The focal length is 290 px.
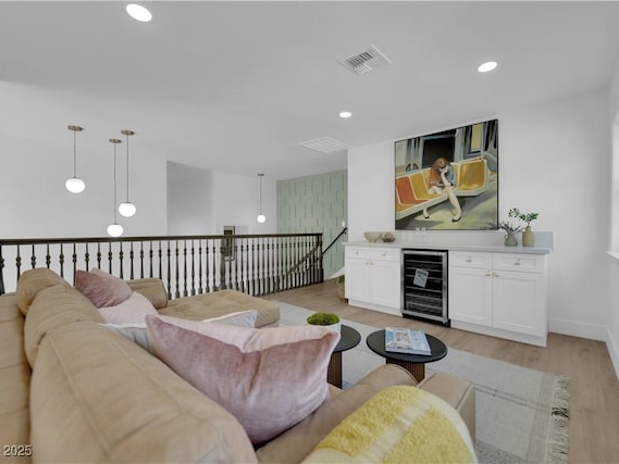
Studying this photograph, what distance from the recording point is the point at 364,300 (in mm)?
3995

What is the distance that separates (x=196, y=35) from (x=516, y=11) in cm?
210

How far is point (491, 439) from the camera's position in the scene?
152cm

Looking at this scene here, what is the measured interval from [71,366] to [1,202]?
5.25 m

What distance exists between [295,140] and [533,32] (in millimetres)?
3012

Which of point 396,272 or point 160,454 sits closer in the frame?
point 160,454

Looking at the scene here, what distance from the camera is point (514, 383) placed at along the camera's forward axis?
2040 millimetres

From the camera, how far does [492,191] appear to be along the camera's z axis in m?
3.31

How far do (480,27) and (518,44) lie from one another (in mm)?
399

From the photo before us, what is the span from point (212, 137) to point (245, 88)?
1.69 m

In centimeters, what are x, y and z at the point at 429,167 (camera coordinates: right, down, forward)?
(161, -86, 381)

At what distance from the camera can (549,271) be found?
298 centimetres

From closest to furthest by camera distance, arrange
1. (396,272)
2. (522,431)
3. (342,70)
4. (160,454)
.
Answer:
1. (160,454)
2. (522,431)
3. (342,70)
4. (396,272)

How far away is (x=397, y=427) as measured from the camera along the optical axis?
0.64 m

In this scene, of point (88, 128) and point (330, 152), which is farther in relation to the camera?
point (330, 152)

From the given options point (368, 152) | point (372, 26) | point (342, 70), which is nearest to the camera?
point (372, 26)

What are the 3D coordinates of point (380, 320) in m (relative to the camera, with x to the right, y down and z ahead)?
(0.88, 1.09, 3.53)

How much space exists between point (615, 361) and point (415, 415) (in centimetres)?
270

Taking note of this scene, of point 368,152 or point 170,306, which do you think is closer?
point 170,306

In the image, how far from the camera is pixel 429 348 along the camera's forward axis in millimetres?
1586

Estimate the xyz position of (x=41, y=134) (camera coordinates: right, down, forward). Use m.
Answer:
(-3.71, -1.36, 4.15)

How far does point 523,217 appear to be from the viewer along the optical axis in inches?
117

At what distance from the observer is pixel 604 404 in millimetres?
1758
